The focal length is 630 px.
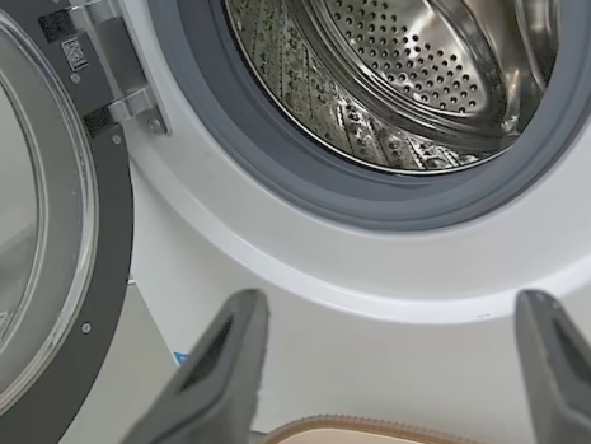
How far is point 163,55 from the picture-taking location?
0.536 meters

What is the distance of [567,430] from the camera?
0.253ft

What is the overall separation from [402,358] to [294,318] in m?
0.110

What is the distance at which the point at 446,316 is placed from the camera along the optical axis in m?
0.513

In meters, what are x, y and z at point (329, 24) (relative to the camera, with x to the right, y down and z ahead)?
(0.045, -0.254, 0.833)

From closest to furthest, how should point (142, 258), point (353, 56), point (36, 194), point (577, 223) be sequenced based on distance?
1. point (577, 223)
2. point (36, 194)
3. point (142, 258)
4. point (353, 56)

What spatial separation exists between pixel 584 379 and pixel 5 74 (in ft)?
1.580

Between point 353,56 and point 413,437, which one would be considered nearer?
point 413,437

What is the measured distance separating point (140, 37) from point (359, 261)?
25.3cm

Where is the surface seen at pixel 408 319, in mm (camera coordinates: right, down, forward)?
(97, 83, 531)

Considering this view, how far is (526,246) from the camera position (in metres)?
0.457

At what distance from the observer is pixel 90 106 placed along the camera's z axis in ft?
1.718

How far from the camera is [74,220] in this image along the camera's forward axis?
0.527 m

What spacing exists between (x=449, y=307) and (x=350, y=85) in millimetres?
398

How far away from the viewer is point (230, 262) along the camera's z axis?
601 millimetres

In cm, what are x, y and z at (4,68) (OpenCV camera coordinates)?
(-20.3, -10.7, 47.9)

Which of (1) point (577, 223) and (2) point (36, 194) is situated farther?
(2) point (36, 194)

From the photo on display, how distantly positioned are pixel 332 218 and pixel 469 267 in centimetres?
12.4

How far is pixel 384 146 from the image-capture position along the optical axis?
0.773m

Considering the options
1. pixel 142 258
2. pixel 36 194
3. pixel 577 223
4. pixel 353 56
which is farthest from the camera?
pixel 353 56

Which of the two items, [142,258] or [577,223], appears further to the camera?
[142,258]

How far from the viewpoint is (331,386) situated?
0.631 metres

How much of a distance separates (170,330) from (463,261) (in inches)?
14.05
